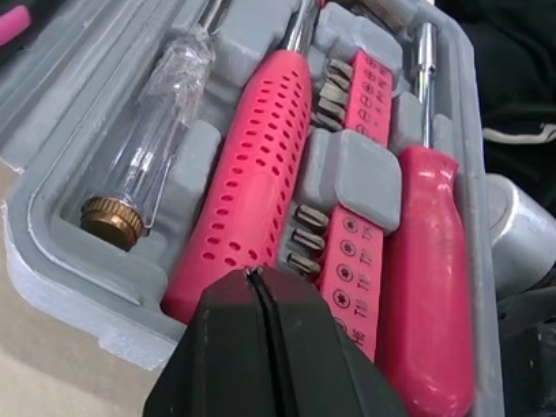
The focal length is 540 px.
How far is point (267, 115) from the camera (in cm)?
13.3
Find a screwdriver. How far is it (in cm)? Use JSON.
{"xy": [241, 224], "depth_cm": 11.4}
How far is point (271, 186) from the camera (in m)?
0.121
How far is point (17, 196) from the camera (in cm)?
9.4
